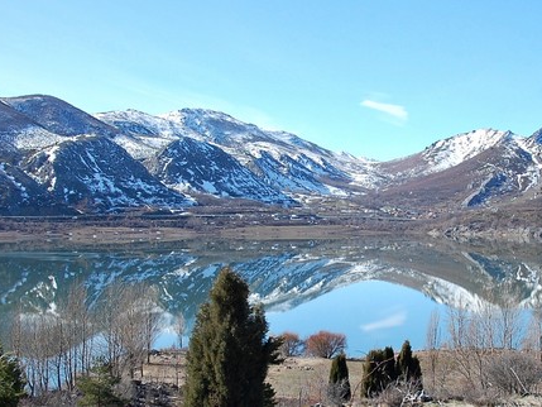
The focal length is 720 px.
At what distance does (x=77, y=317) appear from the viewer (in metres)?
29.1

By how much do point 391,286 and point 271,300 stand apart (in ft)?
37.6

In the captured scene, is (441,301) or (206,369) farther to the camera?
(441,301)

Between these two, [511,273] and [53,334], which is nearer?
[53,334]

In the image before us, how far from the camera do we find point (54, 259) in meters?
77.5

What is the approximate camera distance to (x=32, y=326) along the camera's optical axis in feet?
99.5

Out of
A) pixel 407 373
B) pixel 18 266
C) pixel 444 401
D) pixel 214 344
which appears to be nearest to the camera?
pixel 214 344

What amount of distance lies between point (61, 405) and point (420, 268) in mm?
52639

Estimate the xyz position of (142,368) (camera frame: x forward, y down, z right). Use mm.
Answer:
(28292, 6262, -4786)

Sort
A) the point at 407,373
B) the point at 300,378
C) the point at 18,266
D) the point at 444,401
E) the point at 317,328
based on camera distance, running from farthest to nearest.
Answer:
the point at 18,266, the point at 317,328, the point at 300,378, the point at 407,373, the point at 444,401

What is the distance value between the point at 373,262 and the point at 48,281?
33714 mm

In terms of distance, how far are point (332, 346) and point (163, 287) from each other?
76.1 feet

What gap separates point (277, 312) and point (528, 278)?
78.7 feet

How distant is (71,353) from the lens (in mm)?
28699

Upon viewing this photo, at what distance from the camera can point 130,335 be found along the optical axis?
27884 mm

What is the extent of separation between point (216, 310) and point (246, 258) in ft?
223

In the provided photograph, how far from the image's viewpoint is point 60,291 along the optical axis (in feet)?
167

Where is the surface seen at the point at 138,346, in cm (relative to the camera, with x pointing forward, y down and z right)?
(2805, 540, -488)

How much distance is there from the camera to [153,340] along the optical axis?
3500cm

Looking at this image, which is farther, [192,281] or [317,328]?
[192,281]

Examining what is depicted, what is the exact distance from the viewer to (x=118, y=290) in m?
39.1

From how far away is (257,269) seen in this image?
6846cm

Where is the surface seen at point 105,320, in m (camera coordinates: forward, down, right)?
(30.84, 4.81, -6.67)
